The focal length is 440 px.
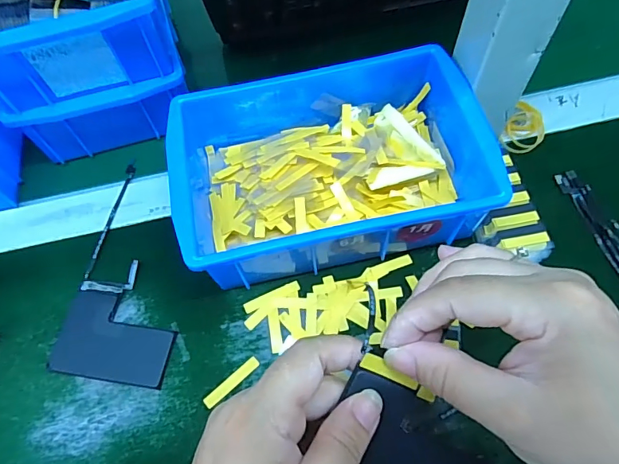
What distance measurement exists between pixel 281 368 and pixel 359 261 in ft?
0.482

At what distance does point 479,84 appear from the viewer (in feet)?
0.950

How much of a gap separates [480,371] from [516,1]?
196 mm

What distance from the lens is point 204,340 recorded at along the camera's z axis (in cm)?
29.4

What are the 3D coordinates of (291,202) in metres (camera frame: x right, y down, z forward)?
(-0.012, -0.020, 0.305)

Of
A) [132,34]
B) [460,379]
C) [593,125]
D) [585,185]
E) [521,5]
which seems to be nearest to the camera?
[460,379]

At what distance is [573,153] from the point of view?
34.8 cm

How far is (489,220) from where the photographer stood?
0.312 m

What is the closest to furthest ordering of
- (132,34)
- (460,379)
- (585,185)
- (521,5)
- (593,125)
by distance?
(460,379)
(521,5)
(132,34)
(585,185)
(593,125)

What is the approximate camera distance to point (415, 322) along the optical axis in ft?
0.598

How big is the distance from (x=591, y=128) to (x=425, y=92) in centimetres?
14.9

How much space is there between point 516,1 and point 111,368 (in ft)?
1.059

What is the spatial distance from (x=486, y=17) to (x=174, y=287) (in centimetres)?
26.4

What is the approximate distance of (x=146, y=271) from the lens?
0.318m

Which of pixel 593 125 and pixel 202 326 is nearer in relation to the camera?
pixel 202 326

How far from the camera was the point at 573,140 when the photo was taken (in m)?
0.359

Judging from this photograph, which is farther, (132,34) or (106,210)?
(106,210)

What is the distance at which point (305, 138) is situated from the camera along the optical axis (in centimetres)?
33.7

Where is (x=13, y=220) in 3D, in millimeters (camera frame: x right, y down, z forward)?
(-229, -9, 344)

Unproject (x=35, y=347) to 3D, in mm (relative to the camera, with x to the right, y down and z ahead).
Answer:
(-182, 77, 296)

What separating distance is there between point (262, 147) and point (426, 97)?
13.0 centimetres

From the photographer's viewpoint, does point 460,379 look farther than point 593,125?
No

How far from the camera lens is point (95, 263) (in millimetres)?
321
